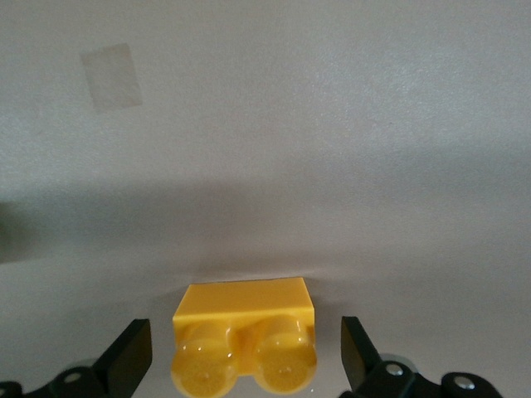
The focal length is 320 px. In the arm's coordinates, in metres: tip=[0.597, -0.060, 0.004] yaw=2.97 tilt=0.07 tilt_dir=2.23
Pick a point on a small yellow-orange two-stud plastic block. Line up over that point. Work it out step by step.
Small yellow-orange two-stud plastic block: at (246, 327)
Spot straight below the gripper: (247, 324)
Error right in the image: about -0.001 m
Error up in the image: about 0.010 m
Image right, in the arm's axes = (cos(yaw), sin(yaw)) = (cos(2.97), sin(2.97)) = (-0.985, 0.171)
Image up, in the arm's axes = (-sin(yaw), cos(yaw)) = (-0.171, -0.985)
Move = error right * image right + error up * image up = -0.001 * (-0.985, 0.171) + 0.010 * (-0.171, -0.985) = (-0.001, -0.010) m
Goal = tip + move = (0.597, -0.060) + (-0.001, -0.010) = (0.596, -0.070) m
Distance to move = sqrt((-0.001)^2 + (-0.010)^2) = 0.010 m
Already lined up (within 0.02 m)? 0.010 < 0.02, so yes
